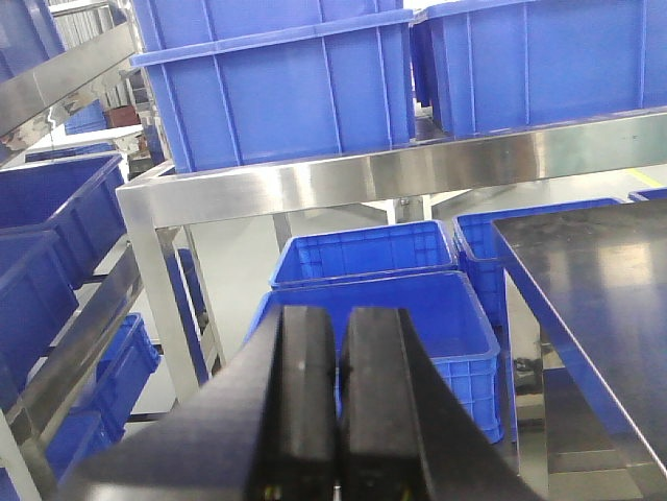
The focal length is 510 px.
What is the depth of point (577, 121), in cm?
61.1
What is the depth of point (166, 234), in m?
0.695
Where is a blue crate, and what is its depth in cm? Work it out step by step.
Location: (318, 89)
Opposite edges: (163, 118), (408, 76)
Size in pixels = √((408 − 163)² + (118 − 76)²) = 249 px
Real size ≈ 31.3 cm
Depth = focal length × real size / size in pixels = 510 × 31.3 / 249 = 64.1 cm
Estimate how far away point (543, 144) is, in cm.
60.0
